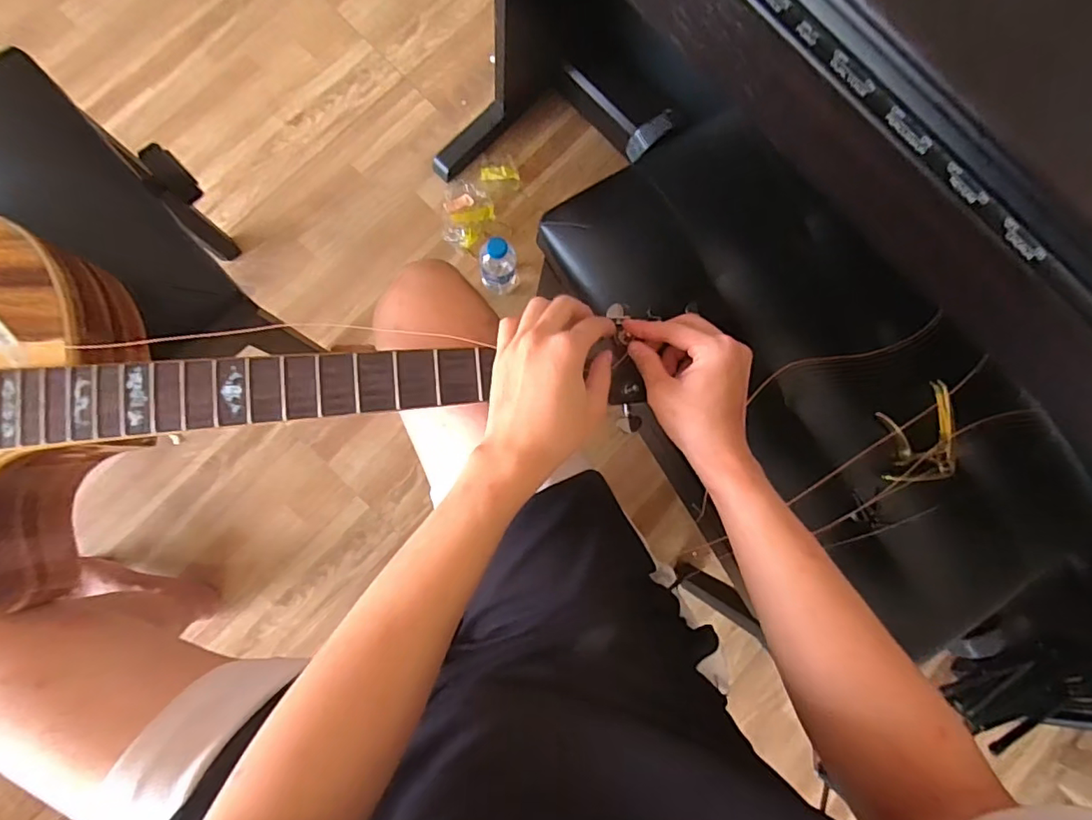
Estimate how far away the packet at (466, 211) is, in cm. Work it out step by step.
Edge pixels: (467, 181), (467, 251)
True size ≈ 12.8 cm
Apparent size = 251 − 181 = 70 px
Focal length ≈ 550 px
Depth = focal length × true size ÷ apparent size = 550 × 12.8 ÷ 70 = 100.6 cm
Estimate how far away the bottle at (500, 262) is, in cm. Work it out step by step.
Edge pixels: (497, 236), (499, 294)
True size ≈ 9.8 cm
Apparent size = √((499 − 497)² + (294 − 236)²) = 58 px
Depth = focal length × true size ÷ apparent size = 550 × 9.8 ÷ 58 = 92.9 cm
